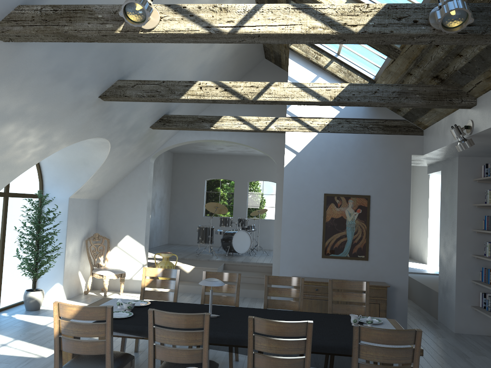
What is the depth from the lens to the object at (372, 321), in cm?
413.6
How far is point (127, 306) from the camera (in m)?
4.061
